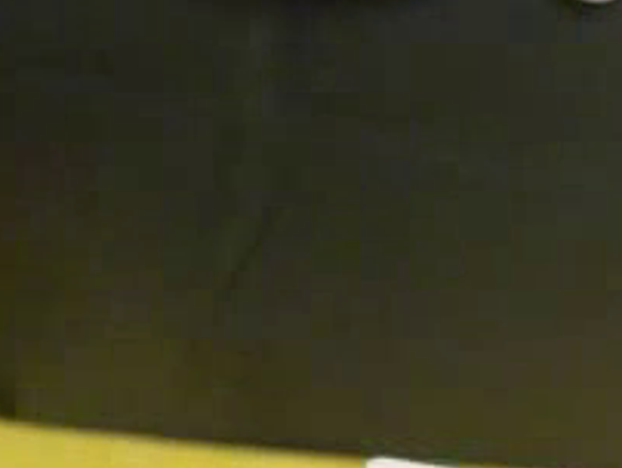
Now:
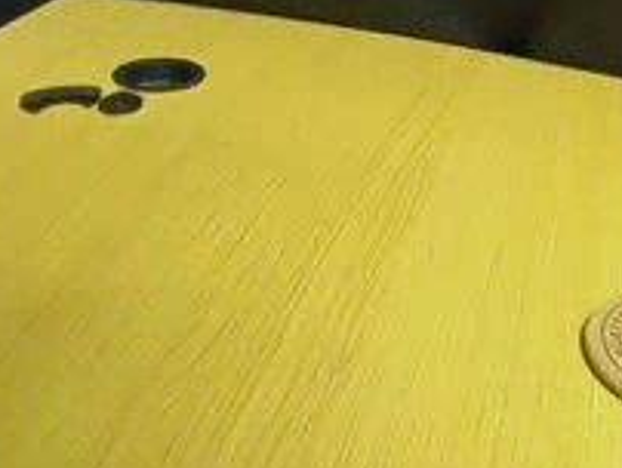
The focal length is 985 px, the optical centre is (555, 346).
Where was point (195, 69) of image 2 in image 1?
out of view
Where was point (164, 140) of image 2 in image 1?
out of view
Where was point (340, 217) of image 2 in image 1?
out of view
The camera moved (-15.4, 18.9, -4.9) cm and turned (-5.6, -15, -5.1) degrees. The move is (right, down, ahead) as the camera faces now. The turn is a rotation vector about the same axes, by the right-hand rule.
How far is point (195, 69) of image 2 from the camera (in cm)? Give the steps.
Same point in image 1: out of view, so can't triangulate
Depth by eye ≈ 51.4 cm
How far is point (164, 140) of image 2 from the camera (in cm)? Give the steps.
Same point in image 1: out of view, so can't triangulate
Depth by eye ≈ 44.5 cm
